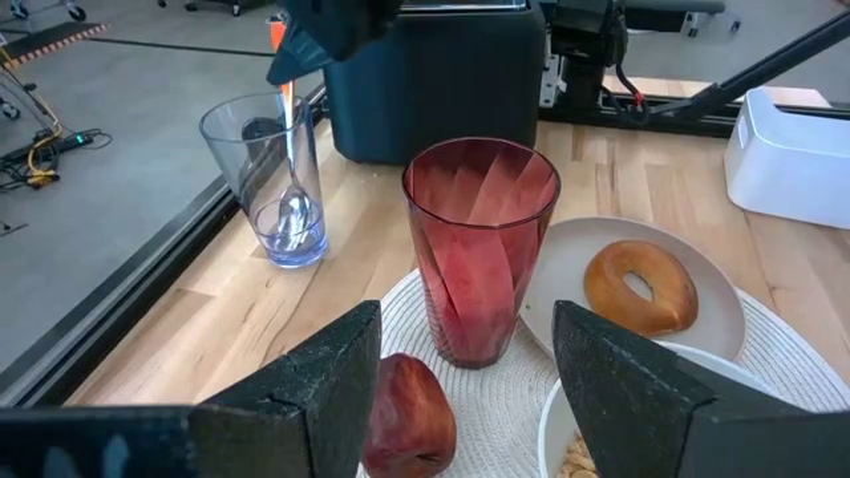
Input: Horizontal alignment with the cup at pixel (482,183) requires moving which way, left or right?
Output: right
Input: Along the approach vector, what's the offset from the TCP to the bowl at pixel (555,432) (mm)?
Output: 94
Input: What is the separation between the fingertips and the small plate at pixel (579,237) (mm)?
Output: 339
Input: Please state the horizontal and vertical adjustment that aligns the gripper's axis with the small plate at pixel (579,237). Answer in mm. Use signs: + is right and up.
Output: (+136, -82)
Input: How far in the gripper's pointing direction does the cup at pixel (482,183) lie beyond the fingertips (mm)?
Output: 191
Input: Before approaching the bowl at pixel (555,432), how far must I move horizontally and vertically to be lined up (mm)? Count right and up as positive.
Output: (+61, -127)
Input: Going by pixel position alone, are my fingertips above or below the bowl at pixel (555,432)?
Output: above
